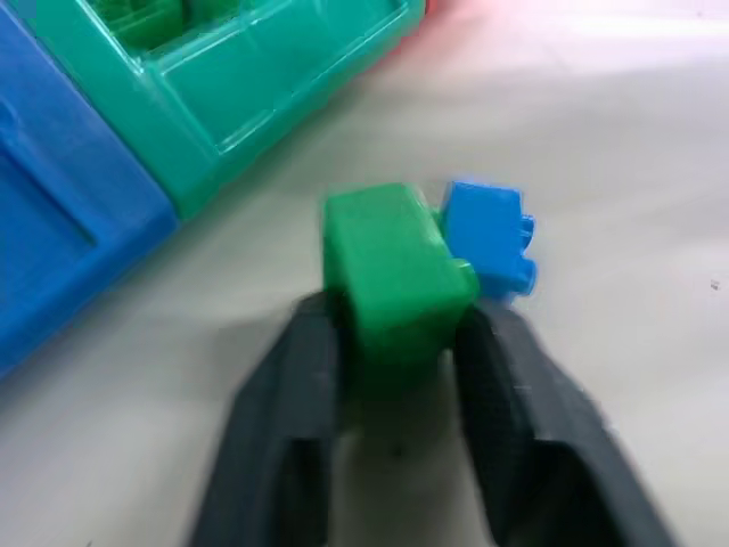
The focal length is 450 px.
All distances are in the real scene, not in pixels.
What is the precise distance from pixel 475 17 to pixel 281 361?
242 millimetres

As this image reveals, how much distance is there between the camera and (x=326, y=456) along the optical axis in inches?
2.38

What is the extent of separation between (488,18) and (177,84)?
0.653 feet

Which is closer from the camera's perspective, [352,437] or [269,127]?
[352,437]

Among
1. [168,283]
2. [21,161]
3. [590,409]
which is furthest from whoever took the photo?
[168,283]

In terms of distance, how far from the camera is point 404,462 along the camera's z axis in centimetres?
9.3

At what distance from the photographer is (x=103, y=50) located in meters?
0.10

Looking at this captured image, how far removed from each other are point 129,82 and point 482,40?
184 millimetres

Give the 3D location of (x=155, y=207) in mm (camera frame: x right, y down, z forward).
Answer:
(-47, -15, 101)

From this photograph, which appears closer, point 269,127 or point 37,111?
point 37,111

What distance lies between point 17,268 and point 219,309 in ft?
0.15

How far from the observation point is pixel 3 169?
0.09 meters

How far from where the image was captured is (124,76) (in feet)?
0.33

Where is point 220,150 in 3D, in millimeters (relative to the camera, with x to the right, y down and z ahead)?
(-36, -31, 113)

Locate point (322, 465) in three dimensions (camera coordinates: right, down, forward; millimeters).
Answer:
(-6, 26, 61)

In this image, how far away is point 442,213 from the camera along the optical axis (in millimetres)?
113

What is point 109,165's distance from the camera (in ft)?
0.31

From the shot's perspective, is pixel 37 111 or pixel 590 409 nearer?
pixel 590 409

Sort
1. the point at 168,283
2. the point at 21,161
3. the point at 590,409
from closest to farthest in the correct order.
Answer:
the point at 590,409, the point at 21,161, the point at 168,283

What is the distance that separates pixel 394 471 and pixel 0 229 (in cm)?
8.9

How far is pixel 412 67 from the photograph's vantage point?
0.20 metres

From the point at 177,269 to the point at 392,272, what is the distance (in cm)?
7.4

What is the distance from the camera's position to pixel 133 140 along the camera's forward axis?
9.9 centimetres
